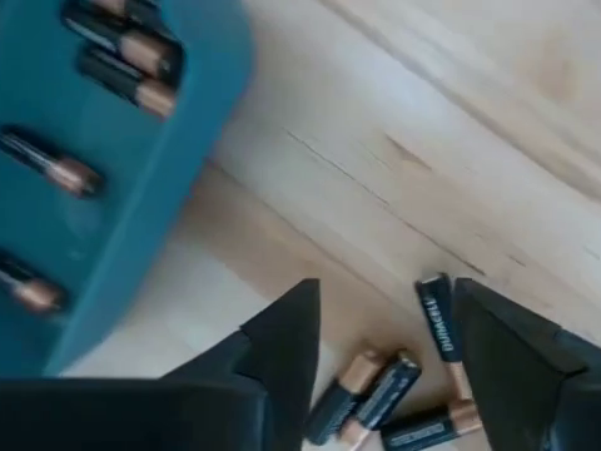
(1) A point further along the ray from the copper-topped battery at pixel (39, 295) past the dark Duracell battery at pixel (343, 396) lies on which side of the dark Duracell battery at pixel (343, 396), left or right?
Solution: Right.
(2) If the dark Duracell battery at pixel (343, 396) tows the copper-topped battery at pixel (39, 295) behind it, which way is the pair heading in the image, left or right?
Solution: Right.
(3) If this image were a map with north pointing up, which of the dark Duracell battery at pixel (343, 396) or the copper-topped battery at pixel (39, 295) would lie further north?
Solution: The copper-topped battery.
(4) Rotate this image 180 degrees: would the copper-topped battery at pixel (39, 295) then appear higher than the dark Duracell battery at pixel (343, 396)?
Solution: No.
